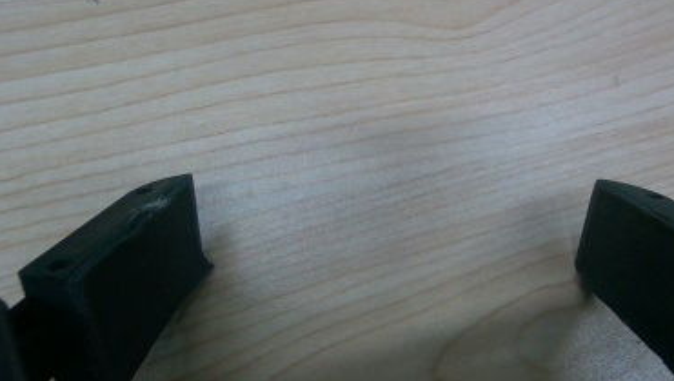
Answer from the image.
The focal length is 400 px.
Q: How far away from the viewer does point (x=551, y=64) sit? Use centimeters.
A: The depth is 12.0 centimeters.
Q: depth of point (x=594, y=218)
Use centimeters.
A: Point (x=594, y=218) sits about 7.8 centimeters away.
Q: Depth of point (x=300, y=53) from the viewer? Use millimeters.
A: That's 124 millimeters.
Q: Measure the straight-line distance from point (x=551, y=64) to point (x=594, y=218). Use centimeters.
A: I'd say 6.3 centimeters.
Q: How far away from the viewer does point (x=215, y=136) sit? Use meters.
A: Roughly 0.113 meters from the viewpoint.
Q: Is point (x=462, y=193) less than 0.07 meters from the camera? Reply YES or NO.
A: NO.
